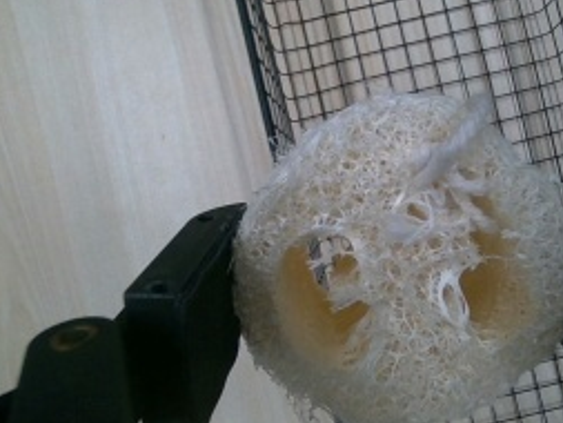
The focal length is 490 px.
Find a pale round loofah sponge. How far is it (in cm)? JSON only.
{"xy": [406, 261], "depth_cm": 7.0}
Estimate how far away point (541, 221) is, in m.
0.069
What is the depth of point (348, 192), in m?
0.068
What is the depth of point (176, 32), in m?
0.263
